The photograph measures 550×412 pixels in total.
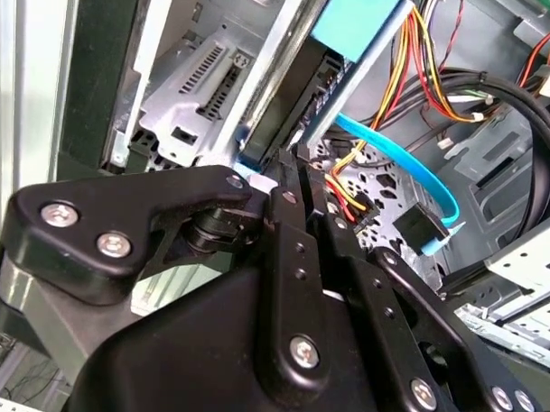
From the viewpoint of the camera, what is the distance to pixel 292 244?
0.301 ft

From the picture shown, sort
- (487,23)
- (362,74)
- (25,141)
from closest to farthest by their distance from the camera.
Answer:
1. (362,74)
2. (487,23)
3. (25,141)

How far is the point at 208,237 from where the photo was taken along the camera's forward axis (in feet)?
0.350

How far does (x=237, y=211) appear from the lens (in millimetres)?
109

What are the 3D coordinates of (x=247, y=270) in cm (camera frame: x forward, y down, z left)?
(8.6, 1.6, 0.7)

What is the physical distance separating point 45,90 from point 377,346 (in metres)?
0.390

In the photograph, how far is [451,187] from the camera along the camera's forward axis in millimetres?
302

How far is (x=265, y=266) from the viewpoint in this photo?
0.087 meters

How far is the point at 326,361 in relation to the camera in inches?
2.55

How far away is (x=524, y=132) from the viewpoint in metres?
0.246

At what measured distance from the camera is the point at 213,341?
65mm

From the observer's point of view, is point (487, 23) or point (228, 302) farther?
point (487, 23)

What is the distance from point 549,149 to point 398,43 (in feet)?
0.351

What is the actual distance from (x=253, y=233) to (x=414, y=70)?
194mm

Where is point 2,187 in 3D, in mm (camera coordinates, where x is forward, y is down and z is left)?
(443, -23, 343)

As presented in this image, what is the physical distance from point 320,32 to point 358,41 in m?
0.015

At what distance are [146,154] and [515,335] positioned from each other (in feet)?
0.776

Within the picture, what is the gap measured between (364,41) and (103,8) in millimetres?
92

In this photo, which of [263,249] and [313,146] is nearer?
[263,249]

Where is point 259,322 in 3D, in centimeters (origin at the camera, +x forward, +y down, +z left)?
(7.2, 2.4, 0.3)

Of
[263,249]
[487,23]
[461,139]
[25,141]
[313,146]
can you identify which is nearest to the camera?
[263,249]

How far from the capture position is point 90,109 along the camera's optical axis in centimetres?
14.4

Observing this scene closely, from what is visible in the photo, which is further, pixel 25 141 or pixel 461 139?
pixel 25 141
